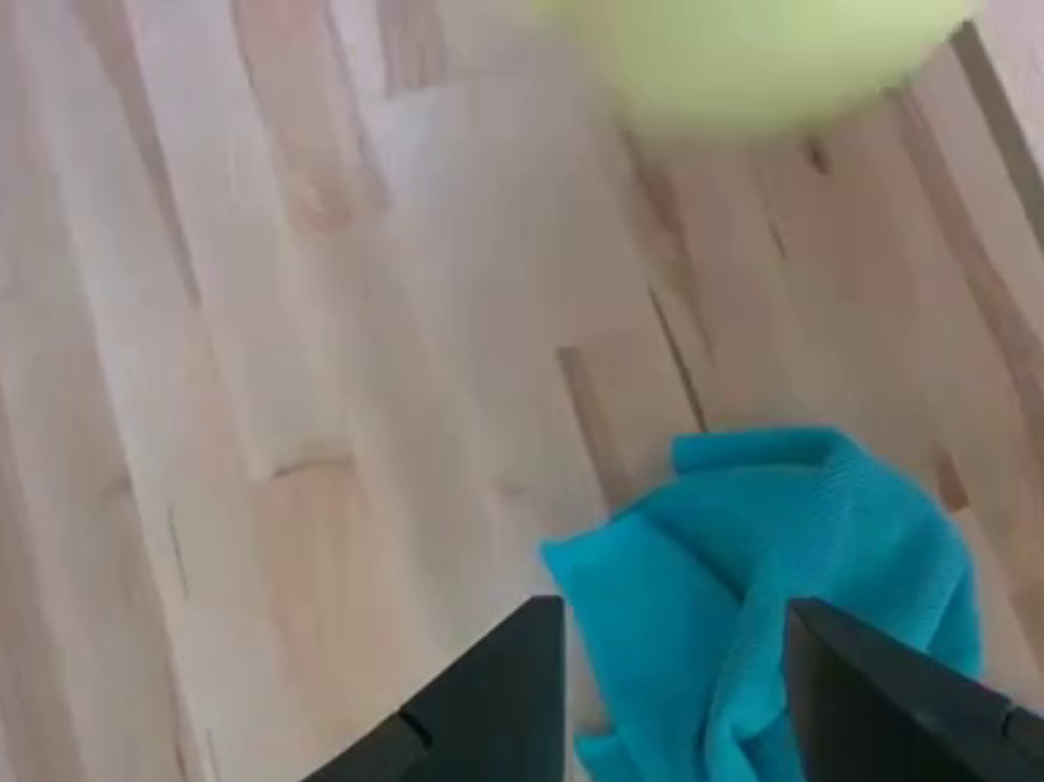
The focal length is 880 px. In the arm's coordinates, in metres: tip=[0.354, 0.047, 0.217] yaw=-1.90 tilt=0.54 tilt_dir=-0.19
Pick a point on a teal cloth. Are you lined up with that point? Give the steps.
Teal cloth: at (783, 523)
Where the gripper would land: (688, 635)
Gap right in the image ≈ 0.030 m
Gap up in the image ≈ 0.035 m
Image right, in the arm's axes = (cos(yaw), sin(yaw)) = (cos(-1.90), sin(-1.90)) = (-0.323, -0.946)
Image up, in the arm's axes = (-sin(yaw), cos(yaw)) = (0.946, -0.323)
Move = gap right × image right + gap up × image up = 0.030 × (-0.323, -0.946) + 0.035 × (0.946, -0.323) = (0.023, -0.040) m
New position = tip + move = (0.354, 0.047) + (0.023, -0.040) = (0.377, 0.007) m
Distance to move = √(0.023² + (-0.040)²) = 0.046 m
Lined up (within 0.02 m)? 0.046 ≥ 0.02, so no
